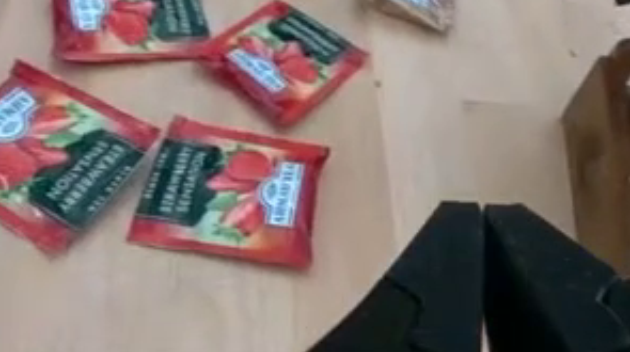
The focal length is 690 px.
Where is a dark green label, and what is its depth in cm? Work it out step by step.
Location: (73, 188)
Endpoints: (50, 213), (118, 137)
Span in the image = √((118 − 50)² + (213 − 137)²) = 102 px
Actual span ≈ 4.0 cm
Distance = focal length × actual span / span in the image = 690 × 4.0 / 102 = 27.1 cm
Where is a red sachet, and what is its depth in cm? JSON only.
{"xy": [39, 150], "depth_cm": 28.3}
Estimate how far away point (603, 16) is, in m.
0.476
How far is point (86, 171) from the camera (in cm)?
28.2
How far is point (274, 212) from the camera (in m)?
0.295
